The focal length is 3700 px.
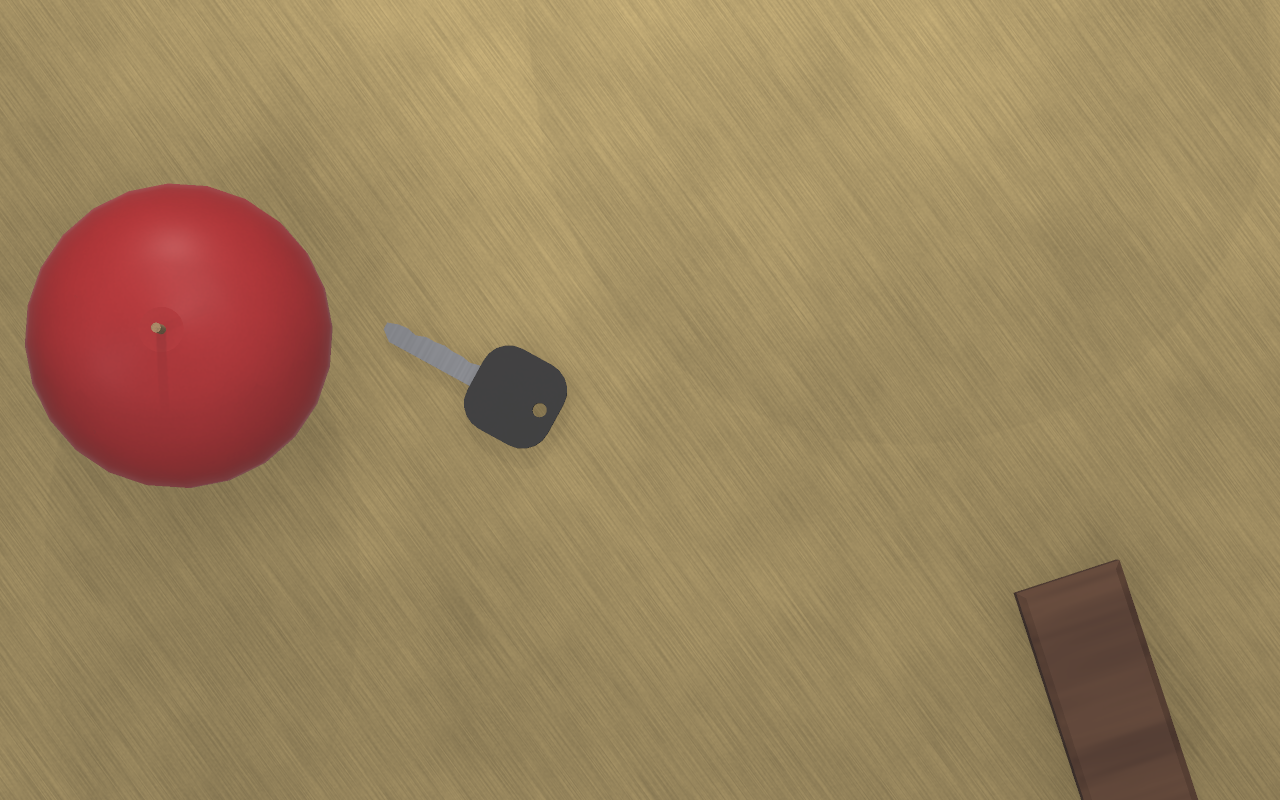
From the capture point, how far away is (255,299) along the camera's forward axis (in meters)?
0.964

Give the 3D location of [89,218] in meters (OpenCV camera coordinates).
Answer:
(-0.146, -0.048, 0.980)

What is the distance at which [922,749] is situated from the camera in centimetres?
102.9

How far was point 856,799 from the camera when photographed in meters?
1.029

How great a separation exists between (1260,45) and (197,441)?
1.039ft

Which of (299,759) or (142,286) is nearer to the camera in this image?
(142,286)

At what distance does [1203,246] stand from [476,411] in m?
0.208

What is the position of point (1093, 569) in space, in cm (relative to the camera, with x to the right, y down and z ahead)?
(12.5, 4.7, 102.1)

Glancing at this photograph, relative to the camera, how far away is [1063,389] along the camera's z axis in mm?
1032

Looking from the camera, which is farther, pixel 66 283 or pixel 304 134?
pixel 304 134

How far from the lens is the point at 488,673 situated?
1030 mm

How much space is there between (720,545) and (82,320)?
0.627 ft

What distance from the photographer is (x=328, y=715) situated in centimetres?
103.0

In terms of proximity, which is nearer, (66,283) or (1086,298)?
(66,283)

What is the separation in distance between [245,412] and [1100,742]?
252 millimetres

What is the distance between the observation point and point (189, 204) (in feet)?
3.197

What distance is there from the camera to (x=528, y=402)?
1.029 meters
